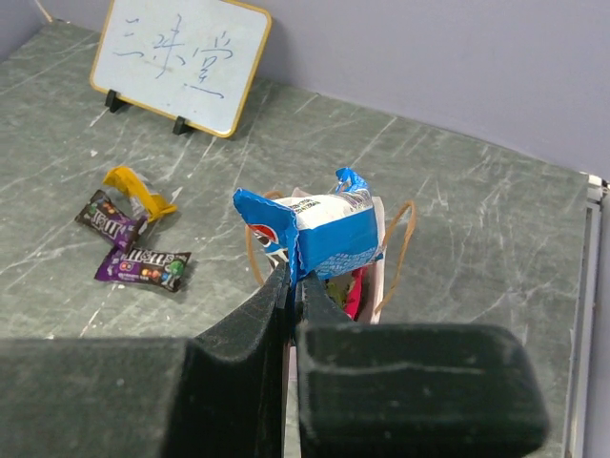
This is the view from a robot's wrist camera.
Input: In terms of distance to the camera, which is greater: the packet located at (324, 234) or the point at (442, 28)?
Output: The point at (442, 28)
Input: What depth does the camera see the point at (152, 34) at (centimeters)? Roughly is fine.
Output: 64 centimeters
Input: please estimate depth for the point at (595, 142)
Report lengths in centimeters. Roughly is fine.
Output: 56 centimeters
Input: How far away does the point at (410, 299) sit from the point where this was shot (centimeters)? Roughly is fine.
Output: 51 centimeters
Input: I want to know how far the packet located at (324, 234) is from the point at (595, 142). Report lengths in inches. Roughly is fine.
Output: 24 inches
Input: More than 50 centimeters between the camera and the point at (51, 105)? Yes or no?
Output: Yes
